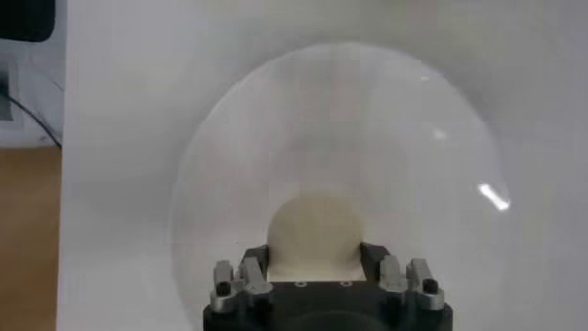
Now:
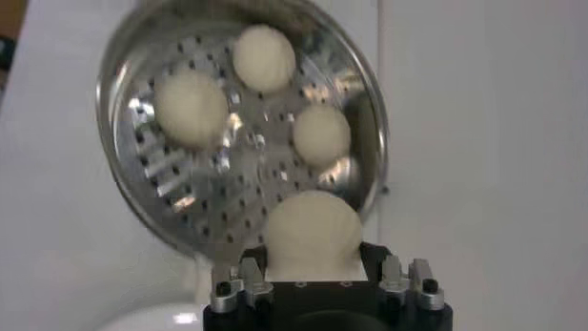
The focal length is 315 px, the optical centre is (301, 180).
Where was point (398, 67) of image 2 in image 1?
out of view
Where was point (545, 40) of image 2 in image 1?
out of view
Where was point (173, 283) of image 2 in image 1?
[349, 36]
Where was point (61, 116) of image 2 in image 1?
out of view
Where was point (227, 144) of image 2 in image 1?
out of view
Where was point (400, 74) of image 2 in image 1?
out of view
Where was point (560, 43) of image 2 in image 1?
out of view
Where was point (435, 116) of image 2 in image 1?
out of view
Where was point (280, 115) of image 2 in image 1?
out of view
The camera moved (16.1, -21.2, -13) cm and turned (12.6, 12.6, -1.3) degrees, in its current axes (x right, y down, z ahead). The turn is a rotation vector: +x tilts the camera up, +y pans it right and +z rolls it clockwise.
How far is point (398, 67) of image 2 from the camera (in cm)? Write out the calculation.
In image 1: out of view, so can't triangulate
Depth ~ 65.2 cm
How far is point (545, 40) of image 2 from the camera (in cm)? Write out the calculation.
In image 1: out of view, so can't triangulate
Depth ~ 41.1 cm
